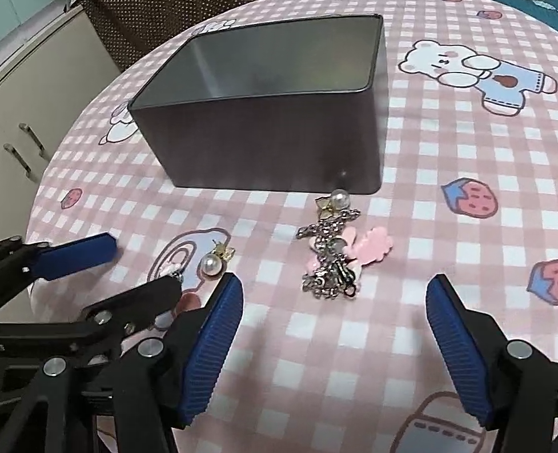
Looking at the spot at pixel (301, 384) and the spot at pixel (486, 37), the camera sits closer to the spot at pixel (301, 384).
From the camera's viewpoint, the closer of the grey rectangular metal tin at (275, 128) and the spot at pixel (468, 39) is the grey rectangular metal tin at (275, 128).
The camera sees the spot at pixel (501, 227) at a depth of 15.5 centimeters.
